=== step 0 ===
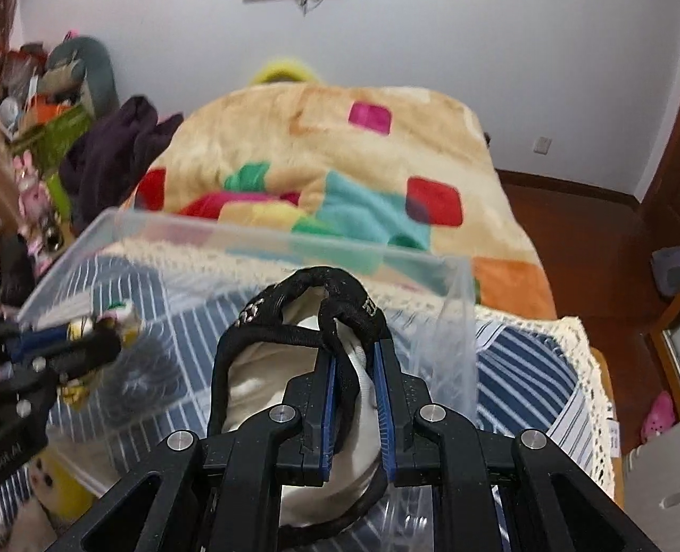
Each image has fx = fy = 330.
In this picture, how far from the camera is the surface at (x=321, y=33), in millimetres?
Roughly 1076 mm from the viewpoint.
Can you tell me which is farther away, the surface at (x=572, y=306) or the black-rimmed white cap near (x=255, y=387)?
The surface at (x=572, y=306) is more distant.
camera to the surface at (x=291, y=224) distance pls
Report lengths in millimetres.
Somewhere near 321 mm.
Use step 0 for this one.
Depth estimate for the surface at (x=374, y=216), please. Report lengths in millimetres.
It's about 410 mm away.
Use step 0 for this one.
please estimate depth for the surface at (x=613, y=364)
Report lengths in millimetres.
The camera is 820 mm from the surface at (x=613, y=364).
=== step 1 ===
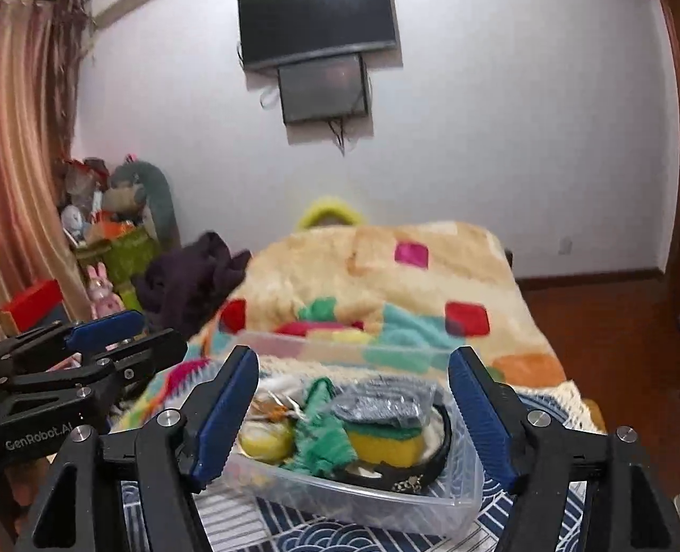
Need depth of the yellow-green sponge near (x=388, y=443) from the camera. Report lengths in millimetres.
I'd say 223 mm.
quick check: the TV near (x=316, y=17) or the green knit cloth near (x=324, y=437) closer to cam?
The green knit cloth is in front.
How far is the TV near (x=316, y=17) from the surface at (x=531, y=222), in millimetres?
About 1451 mm.
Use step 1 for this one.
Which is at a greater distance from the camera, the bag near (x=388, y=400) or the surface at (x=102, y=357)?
The bag near (x=388, y=400) is further.
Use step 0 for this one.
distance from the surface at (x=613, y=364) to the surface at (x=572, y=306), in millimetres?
My estimate is 280 mm.
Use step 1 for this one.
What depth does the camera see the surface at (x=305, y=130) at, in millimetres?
Estimated at 1450 mm.
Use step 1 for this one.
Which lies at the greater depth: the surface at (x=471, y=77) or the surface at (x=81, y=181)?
The surface at (x=81, y=181) lies farther out.
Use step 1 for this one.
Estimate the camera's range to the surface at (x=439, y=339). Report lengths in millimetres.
It's about 534 mm away.
